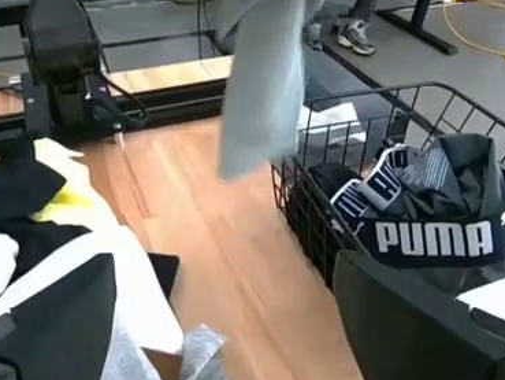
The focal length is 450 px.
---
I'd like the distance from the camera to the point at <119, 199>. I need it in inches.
19.9 inches
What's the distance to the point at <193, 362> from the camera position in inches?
12.5 inches
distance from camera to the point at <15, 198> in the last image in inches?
14.4 inches
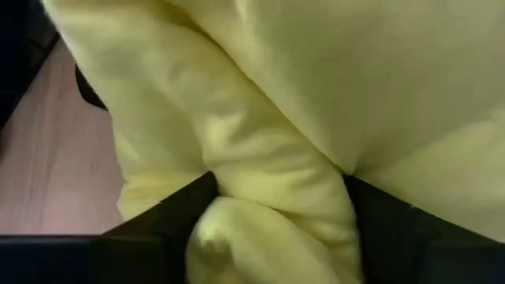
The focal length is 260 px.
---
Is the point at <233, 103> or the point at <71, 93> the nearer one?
The point at <233, 103>
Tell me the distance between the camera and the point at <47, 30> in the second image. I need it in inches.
5.7 inches
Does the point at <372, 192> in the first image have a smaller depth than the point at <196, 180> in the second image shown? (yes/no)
No
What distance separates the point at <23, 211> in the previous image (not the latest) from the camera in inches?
14.3 inches
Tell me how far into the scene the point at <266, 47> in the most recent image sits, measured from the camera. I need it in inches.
3.1 inches
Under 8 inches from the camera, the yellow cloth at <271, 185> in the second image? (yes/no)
Yes
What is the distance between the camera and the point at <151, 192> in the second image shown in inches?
4.1 inches
